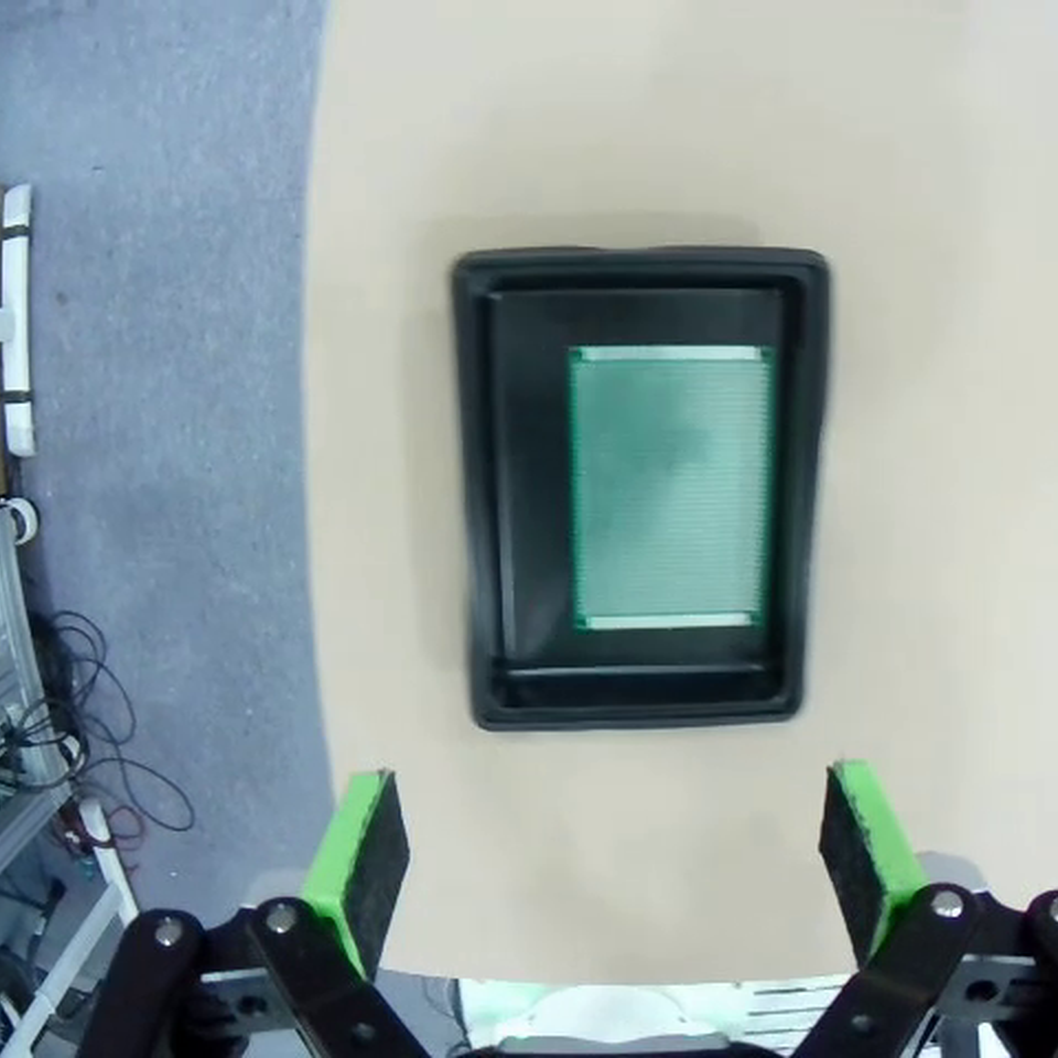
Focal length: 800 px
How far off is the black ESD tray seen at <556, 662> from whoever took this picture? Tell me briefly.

Depth: 13.6 inches.

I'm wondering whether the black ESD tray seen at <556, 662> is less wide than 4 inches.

no

